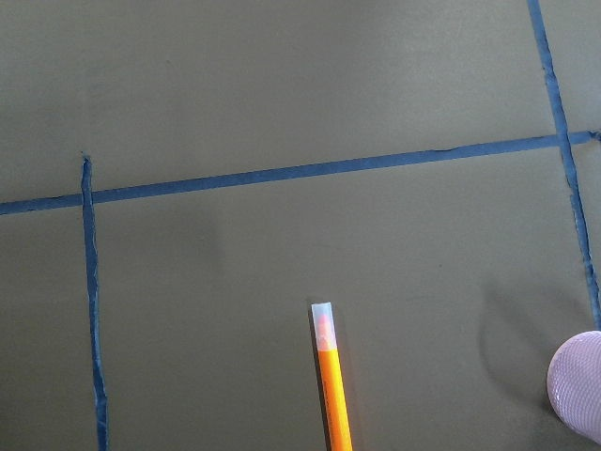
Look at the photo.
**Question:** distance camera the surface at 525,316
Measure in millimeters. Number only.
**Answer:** 350

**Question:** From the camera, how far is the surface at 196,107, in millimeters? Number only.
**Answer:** 373

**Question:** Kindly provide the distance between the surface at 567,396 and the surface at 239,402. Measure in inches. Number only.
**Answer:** 9.9

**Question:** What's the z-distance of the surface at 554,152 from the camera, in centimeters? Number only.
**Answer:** 36.6

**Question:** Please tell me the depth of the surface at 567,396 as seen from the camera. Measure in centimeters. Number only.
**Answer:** 33.2

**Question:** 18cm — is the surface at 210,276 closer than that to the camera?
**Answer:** No.

